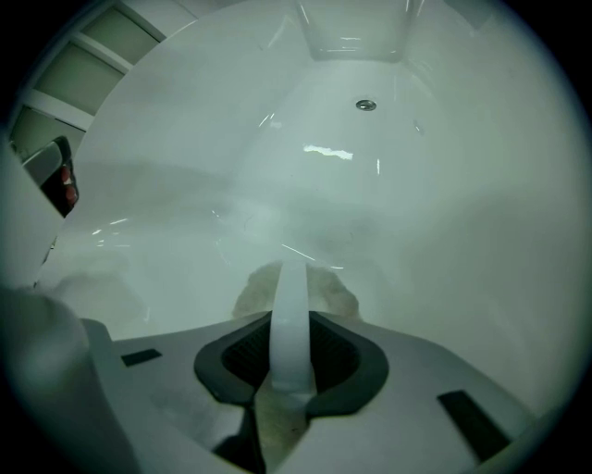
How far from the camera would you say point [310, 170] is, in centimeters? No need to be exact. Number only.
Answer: 34
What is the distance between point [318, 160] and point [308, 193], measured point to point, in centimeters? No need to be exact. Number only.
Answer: 10
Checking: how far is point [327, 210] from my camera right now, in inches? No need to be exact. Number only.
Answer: 12
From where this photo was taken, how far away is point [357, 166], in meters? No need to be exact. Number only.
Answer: 0.30
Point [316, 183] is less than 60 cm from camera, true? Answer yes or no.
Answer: yes
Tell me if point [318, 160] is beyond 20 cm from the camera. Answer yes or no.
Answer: yes
